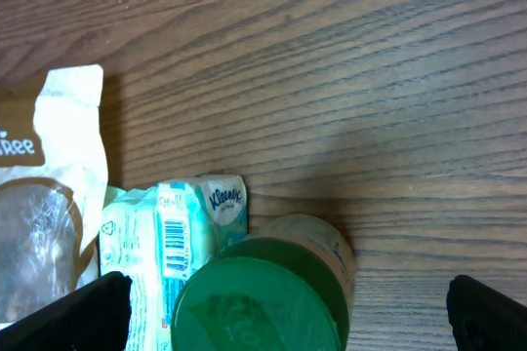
Question: gripper to the green-lidded jar at (263, 301) move?? left right up down fwd back
Tell me briefly.
Answer: About 0.011 m left, 0.015 m down and 0.010 m forward.

Question: Euclidean distance, fingertips → the Pantree pouch at (47, 159)? Tell me briefly.
Answer: It measures 0.200 m.

Question: How far forward along the gripper's pointing direction does the teal packet at (173, 223) sit relative to the gripper's fingertips? Tell me briefly.
Answer: 0.061 m.

Question: Tell me which way, left or right, the TCP should go for the teal packet at (173, 223). Tell me briefly.
Answer: Confirmed: left.

